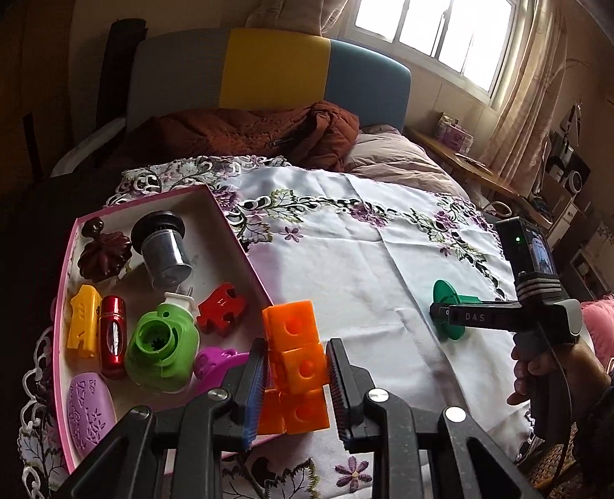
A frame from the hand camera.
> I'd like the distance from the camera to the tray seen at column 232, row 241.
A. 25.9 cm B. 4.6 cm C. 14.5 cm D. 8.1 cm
A
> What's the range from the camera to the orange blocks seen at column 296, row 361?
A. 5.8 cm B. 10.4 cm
B
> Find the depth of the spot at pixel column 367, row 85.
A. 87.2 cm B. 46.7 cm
A
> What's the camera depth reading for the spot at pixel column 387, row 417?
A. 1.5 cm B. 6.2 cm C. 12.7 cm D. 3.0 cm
B
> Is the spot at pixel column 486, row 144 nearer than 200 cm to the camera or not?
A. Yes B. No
A
